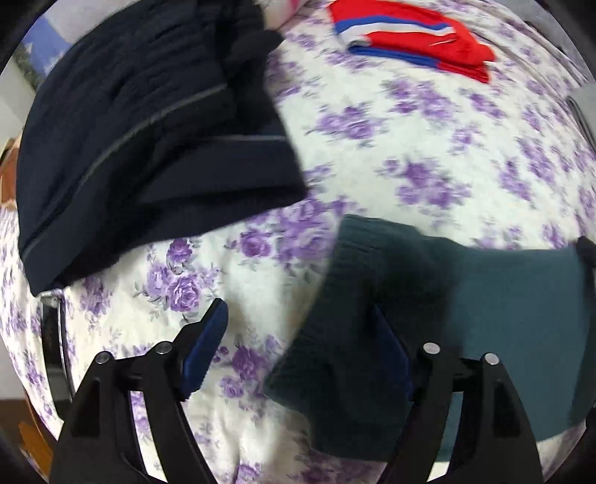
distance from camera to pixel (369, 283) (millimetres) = 104
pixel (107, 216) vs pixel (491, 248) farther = pixel (491, 248)
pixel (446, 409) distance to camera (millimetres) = 41
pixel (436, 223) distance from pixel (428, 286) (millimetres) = 47
